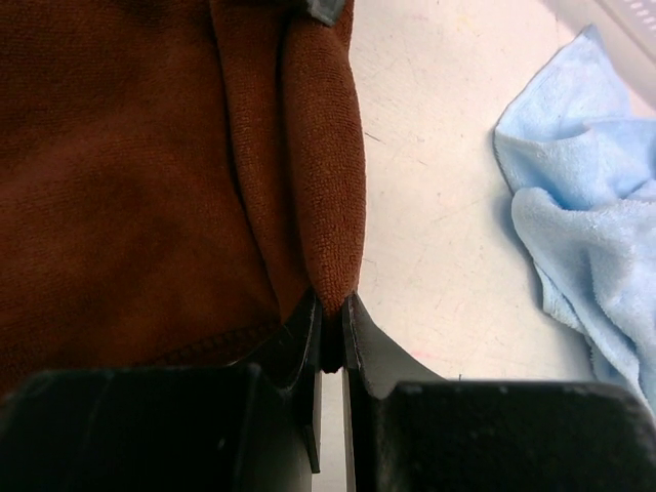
1. How far off is the spot at pixel (481, 151) from the spot at pixel (320, 299)?
a: 17.1 centimetres
b: 4.9 centimetres
c: 9.2 centimetres
a
2. For this photo, is the spot at pixel (254, 175) or the spot at pixel (408, 72) closer to the camera?
a: the spot at pixel (408, 72)
b: the spot at pixel (254, 175)
b
3. If I'm looking through this camera, how far away is the spot at pixel (352, 285)?
a: 27.9 centimetres
b: 13.2 centimetres
c: 59.0 centimetres
d: 6.2 centimetres
b
4. Judging from the image, how far is the spot at pixel (428, 196) from the spot at pixel (352, 285)?
a: 6.1 centimetres
b: 11.2 centimetres
b
5. What distance separates the spot at pixel (428, 196) from the camera?
a: 48.6 centimetres
b: 105.0 centimetres
c: 22.5 centimetres
d: 10.4 centimetres
c
6. The spot at pixel (320, 299) and the spot at pixel (481, 151): which is further from the camera?
a: the spot at pixel (320, 299)
b: the spot at pixel (481, 151)
b
7. How far does the camera sit from the spot at pixel (165, 83)?
a: 15.1 centimetres
b: 32.2 centimetres
c: 68.5 centimetres
a
8. how far is the spot at pixel (408, 72) from the spot at pixel (165, 83) in real life
a: 13.1 centimetres
b: 5.9 centimetres
c: 8.8 centimetres
a
